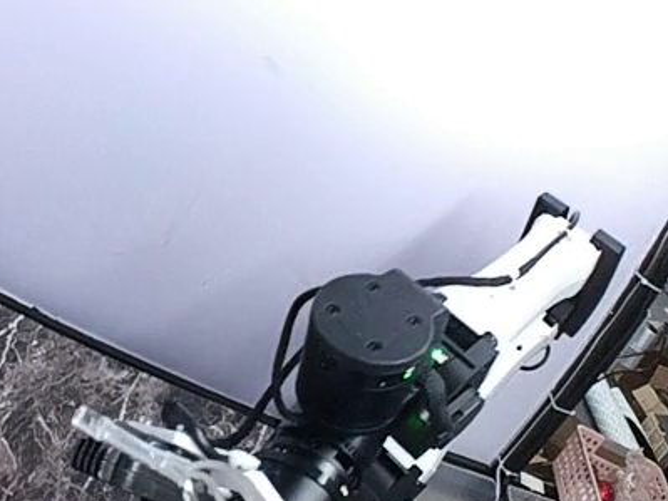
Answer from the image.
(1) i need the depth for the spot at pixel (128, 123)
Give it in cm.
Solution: 63.2
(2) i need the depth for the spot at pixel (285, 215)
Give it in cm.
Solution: 66.3
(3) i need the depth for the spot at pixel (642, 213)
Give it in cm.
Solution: 62.4
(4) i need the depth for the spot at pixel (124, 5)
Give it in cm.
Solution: 57.6
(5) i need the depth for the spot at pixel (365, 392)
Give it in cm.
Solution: 25.4
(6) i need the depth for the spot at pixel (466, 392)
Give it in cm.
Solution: 33.5
